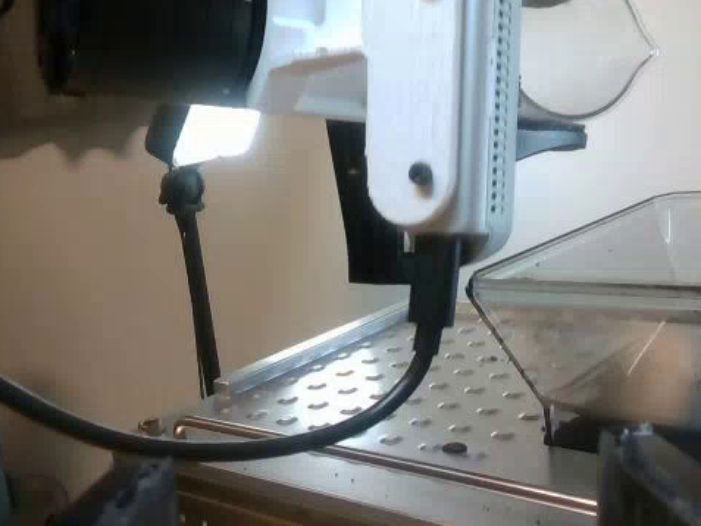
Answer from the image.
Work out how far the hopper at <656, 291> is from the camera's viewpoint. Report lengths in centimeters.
24.8

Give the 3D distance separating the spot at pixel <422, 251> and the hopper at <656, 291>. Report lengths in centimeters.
7.4

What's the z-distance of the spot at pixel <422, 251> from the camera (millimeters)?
219

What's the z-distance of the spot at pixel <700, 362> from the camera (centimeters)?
24.9

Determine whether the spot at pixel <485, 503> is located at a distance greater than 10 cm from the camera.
yes

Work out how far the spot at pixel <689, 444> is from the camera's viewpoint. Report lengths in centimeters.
25.8

